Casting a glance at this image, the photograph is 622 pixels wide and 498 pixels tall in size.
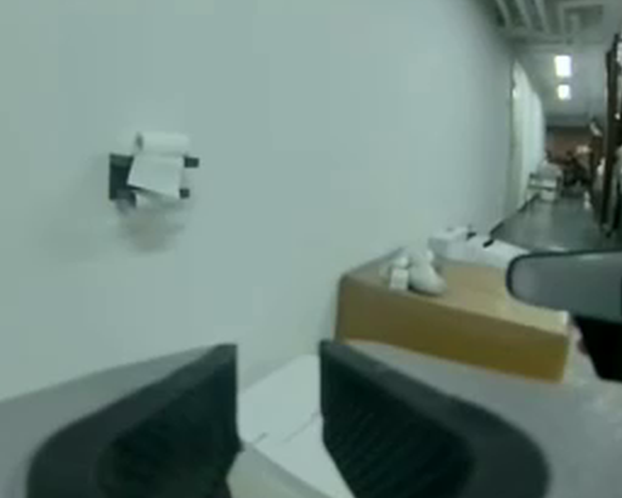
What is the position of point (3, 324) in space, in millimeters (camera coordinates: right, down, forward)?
(-594, 180, 588)

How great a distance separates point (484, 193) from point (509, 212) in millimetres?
1343

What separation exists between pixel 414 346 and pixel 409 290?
0.645ft

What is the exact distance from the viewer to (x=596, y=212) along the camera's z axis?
13.250 feet

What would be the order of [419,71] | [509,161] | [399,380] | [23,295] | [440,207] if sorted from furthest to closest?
1. [509,161]
2. [440,207]
3. [419,71]
4. [23,295]
5. [399,380]

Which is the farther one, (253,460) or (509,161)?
(509,161)

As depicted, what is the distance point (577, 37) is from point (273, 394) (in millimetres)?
4358

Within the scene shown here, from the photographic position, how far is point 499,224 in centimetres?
378.2

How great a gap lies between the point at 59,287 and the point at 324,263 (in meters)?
0.904

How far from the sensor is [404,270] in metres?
1.429

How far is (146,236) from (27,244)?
0.265 meters

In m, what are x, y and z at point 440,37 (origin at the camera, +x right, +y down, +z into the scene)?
(0.787, -1.175, 1.845)

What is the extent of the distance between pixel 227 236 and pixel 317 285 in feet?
1.607

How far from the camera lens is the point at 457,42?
2.079m

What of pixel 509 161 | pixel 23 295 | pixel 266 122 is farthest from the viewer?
pixel 509 161

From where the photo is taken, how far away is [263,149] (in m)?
1.006

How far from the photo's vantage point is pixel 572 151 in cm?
499.1

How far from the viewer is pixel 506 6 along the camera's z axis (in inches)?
97.50

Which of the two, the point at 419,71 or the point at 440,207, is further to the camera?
the point at 440,207

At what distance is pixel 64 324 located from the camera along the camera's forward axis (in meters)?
0.688

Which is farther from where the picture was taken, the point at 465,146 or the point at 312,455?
the point at 465,146

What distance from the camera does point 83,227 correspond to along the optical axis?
670mm

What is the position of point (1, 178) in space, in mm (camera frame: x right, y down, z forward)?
(-558, -104, 516)
